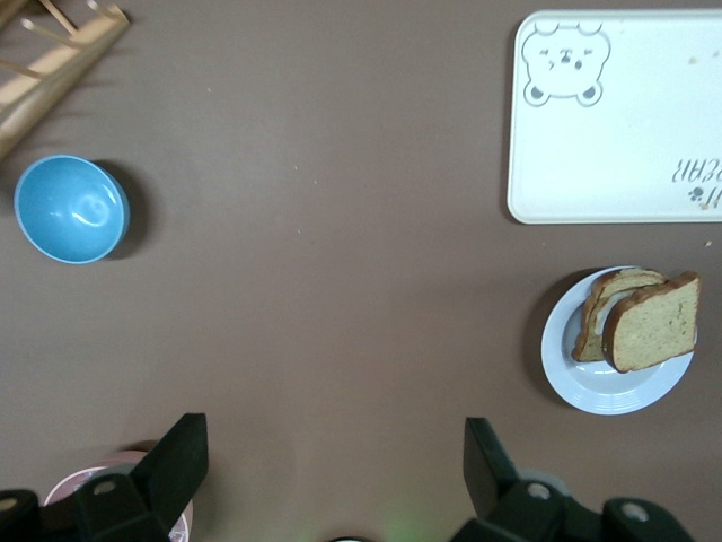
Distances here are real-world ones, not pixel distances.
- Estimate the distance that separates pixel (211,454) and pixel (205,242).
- It comes to 32.8 cm.
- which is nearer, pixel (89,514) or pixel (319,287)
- Pixel (89,514), by the look of it.
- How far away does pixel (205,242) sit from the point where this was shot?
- Maybe 60.7 cm.
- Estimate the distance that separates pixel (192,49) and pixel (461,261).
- roughly 45.4 cm
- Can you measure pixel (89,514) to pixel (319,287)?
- Roughly 53.0 cm in a straight line.
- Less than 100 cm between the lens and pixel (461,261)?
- yes
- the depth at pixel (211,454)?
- That's 67.0 cm.
